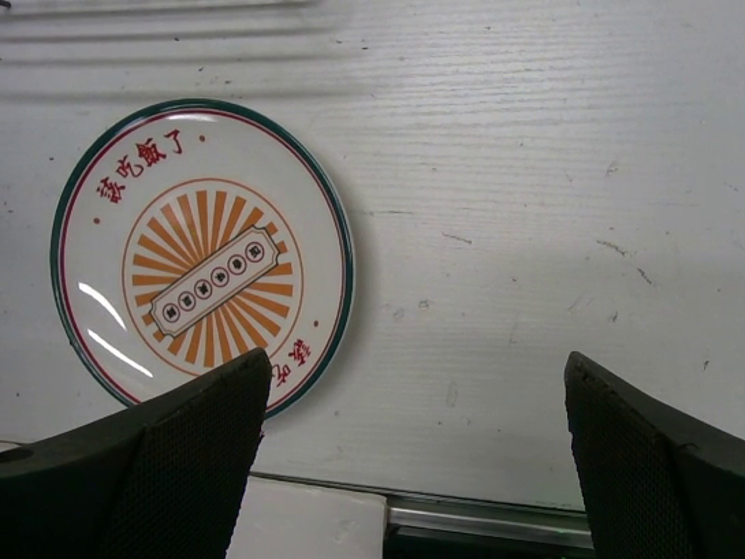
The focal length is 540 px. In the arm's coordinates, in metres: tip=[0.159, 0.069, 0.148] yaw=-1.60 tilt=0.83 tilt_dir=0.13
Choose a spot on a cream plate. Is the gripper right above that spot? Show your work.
Cream plate: at (201, 246)
Going straight down, the gripper lands at: (472, 315)
Gap right in the image: about -0.153 m
Gap up in the image: about 0.038 m
Image right, in the arm's axes = (cos(yaw), sin(yaw)) = (cos(-1.60), sin(-1.60)) = (-0.029, -1.000)
Image up, in the arm's axes = (-sin(yaw), cos(yaw)) = (1.000, -0.029)
Move = gap right * image right + gap up * image up = -0.153 * (-0.029, -1.000) + 0.038 * (1.000, -0.029) = (0.042, 0.152) m
Goal = tip + move = (0.159, 0.069) + (0.042, 0.152) = (0.201, 0.221) m
Length of the move = sqrt(0.042^2 + 0.152^2) = 0.158 m
Lined up (within 0.02 m)? 0.158 >= 0.02, so no
